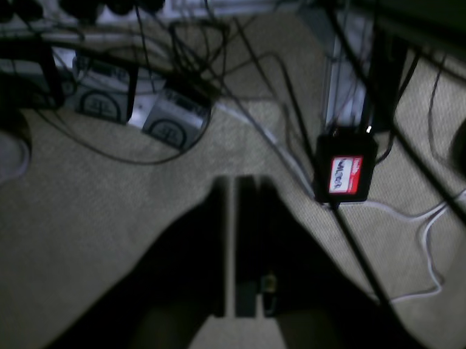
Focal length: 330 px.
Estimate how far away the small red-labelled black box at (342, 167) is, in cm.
59.4
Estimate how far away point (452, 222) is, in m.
0.799
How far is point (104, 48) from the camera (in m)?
0.551
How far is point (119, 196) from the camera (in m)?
0.736
